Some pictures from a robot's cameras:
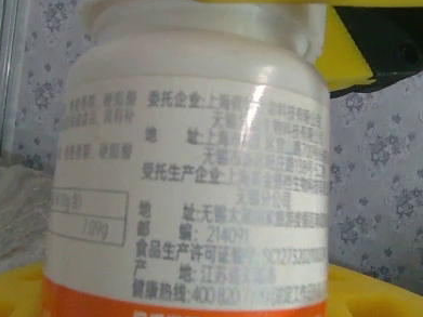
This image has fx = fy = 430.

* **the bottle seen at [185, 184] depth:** 5.3 cm
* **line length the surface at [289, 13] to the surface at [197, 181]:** 2.8 cm
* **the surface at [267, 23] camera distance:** 5.9 cm
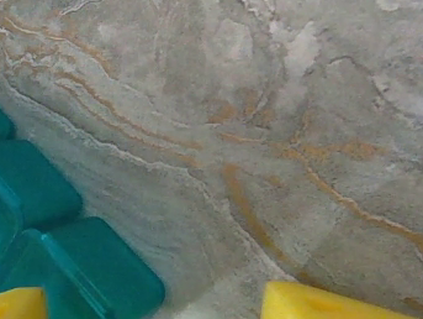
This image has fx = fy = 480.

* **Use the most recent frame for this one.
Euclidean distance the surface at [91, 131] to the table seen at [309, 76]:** 5.3 cm
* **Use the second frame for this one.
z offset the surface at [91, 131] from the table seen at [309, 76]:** 2.2 cm
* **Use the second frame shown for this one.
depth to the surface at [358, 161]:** 9.0 cm
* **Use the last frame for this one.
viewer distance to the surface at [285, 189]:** 9.6 cm
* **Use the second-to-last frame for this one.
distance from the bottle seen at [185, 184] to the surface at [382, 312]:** 4.4 cm
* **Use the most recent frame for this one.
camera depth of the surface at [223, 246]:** 10.2 cm
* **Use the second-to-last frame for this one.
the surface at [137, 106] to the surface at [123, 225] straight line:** 1.5 cm
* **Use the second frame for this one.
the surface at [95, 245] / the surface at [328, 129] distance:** 5.4 cm
